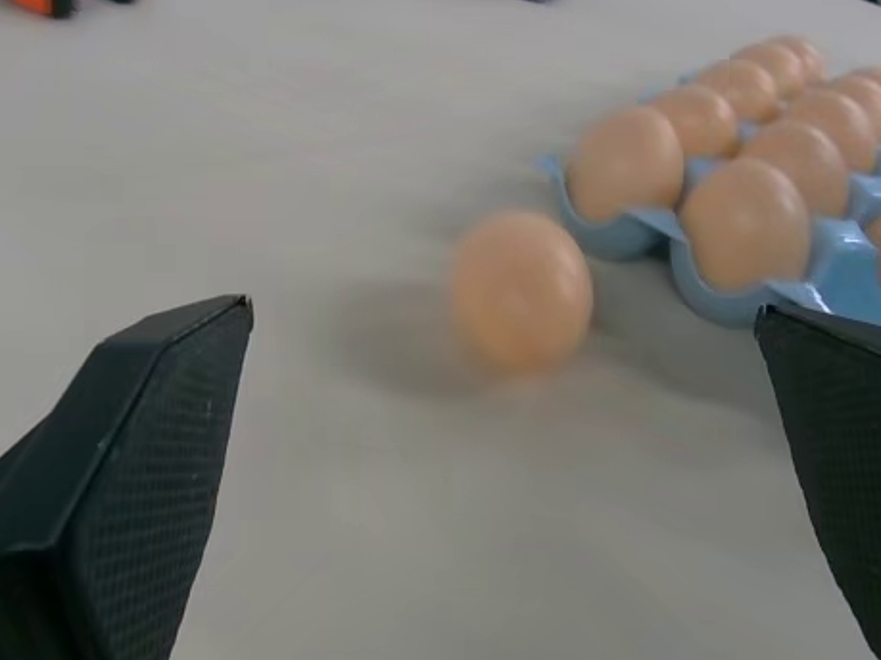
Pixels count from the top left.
* **width of the egg at <745, 217> in scene (millimetres):** 35
